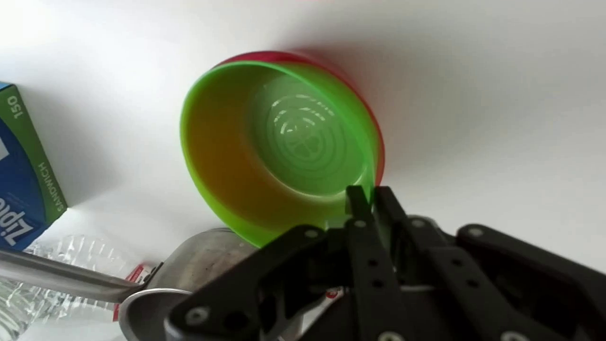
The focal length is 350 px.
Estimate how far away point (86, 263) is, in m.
0.346
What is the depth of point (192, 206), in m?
0.306
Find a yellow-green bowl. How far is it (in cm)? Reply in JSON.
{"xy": [279, 151], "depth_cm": 24.1}
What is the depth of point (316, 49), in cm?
20.7
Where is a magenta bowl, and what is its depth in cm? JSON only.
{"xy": [287, 57], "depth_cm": 17.6}
